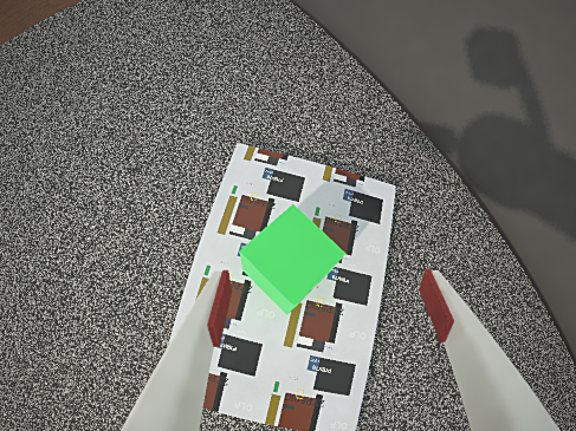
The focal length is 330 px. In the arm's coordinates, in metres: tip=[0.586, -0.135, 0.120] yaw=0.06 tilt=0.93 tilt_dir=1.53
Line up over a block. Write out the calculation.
Block: pixel (290, 258)
Going straight down, the gripper lands at: (289, 321)
Offset right in the picture: about -0.004 m
Offset up in the picture: about 0.036 m
Picture right, in the arm's axes = (cos(yaw), sin(yaw)) = (cos(0.06), sin(0.06)) = (0.998, 0.060)
Picture up, in the arm's axes = (-sin(yaw), cos(yaw)) = (-0.060, 0.998)
Move = offset right * picture right + offset up * picture up = -0.004 * (0.998, 0.060) + 0.036 * (-0.060, 0.998) = (-0.006, 0.036) m
New position = tip + move = (0.586, -0.135) + (-0.006, 0.036) = (0.580, -0.099) m
Length of the move = sqrt((-0.006)^2 + 0.036^2) = 0.036 m
Lined up to begin with (within 0.02 m)? 0.036 >= 0.02, so no
